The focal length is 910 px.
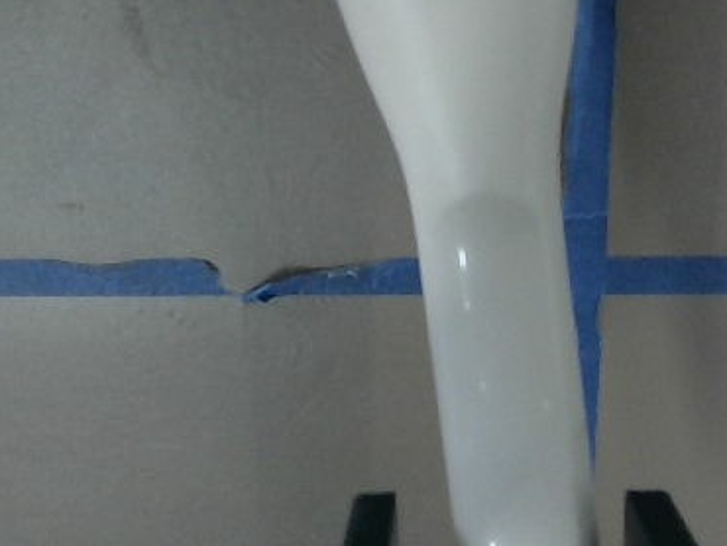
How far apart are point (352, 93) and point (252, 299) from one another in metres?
0.057

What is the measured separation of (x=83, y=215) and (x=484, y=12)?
120mm

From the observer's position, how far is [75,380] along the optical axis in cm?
23.6

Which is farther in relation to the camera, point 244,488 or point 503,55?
point 244,488

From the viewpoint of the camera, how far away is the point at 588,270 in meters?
0.201

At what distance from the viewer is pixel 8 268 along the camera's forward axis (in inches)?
8.74

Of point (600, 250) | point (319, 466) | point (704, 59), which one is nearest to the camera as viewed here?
point (704, 59)

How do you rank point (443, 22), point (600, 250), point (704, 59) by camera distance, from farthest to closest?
point (600, 250) > point (704, 59) > point (443, 22)

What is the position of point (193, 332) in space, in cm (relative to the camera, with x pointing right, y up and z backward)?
(-4.1, -1.4, -22.5)

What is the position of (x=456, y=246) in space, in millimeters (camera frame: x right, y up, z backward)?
(14, 4, -138)

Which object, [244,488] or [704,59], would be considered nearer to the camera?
[704,59]

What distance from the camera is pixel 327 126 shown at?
7.63 inches

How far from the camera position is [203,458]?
24.4cm

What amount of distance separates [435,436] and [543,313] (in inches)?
3.88

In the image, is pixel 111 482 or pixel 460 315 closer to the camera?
pixel 460 315

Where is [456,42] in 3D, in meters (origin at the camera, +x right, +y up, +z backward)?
(0.013, 0.033, -0.128)

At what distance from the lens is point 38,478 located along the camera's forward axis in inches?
10.01

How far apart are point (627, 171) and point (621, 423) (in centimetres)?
6.7

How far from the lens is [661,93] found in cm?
17.9

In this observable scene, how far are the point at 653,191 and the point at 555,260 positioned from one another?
62mm

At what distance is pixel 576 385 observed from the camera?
5.72 inches

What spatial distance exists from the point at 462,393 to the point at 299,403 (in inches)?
3.78

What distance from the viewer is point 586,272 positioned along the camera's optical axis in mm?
202
